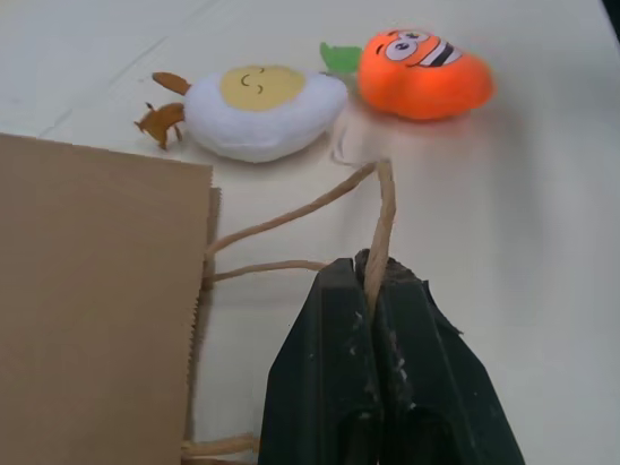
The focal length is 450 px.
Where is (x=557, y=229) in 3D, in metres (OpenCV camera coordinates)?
(0.129, -0.002, 0.228)

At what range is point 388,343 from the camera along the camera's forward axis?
2.55 inches

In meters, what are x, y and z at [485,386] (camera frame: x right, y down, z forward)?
(0.024, 0.021, 0.061)

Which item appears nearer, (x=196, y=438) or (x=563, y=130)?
(x=196, y=438)

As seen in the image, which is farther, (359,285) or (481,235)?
(481,235)

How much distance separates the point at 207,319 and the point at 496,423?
0.150 meters

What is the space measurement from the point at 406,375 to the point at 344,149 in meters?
0.223

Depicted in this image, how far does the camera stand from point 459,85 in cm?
26.9

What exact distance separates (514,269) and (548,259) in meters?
0.020

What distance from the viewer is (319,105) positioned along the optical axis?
245 millimetres

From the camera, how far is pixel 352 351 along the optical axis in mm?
63

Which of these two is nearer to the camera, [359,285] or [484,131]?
[359,285]

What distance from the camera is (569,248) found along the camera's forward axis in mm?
219

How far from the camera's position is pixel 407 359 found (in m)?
0.062

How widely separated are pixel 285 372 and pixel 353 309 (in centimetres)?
1.4

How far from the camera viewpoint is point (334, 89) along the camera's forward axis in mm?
253

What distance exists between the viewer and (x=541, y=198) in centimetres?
24.3

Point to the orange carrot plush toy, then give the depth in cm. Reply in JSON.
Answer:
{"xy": [423, 70], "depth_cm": 26.9}
